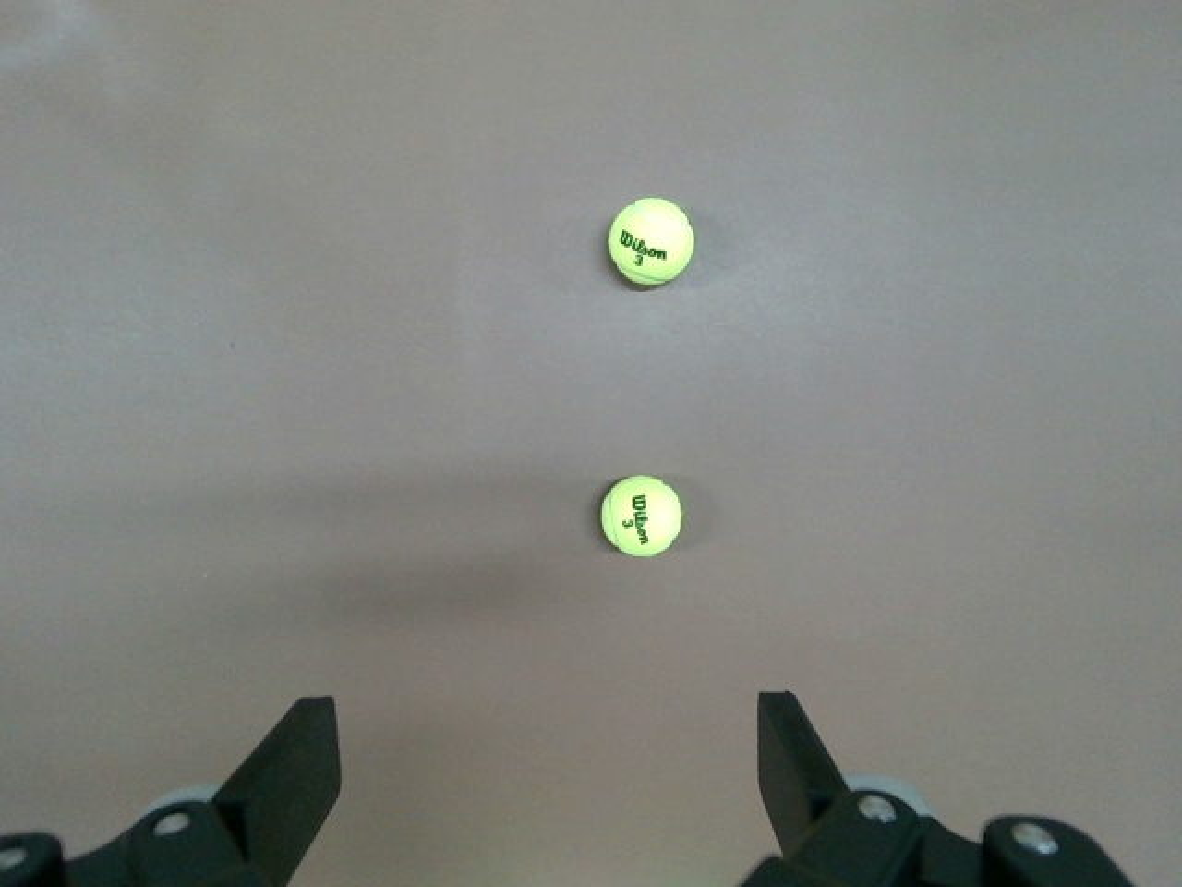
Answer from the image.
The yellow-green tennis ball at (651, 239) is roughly 67 mm across.
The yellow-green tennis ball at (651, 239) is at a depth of 568 mm.
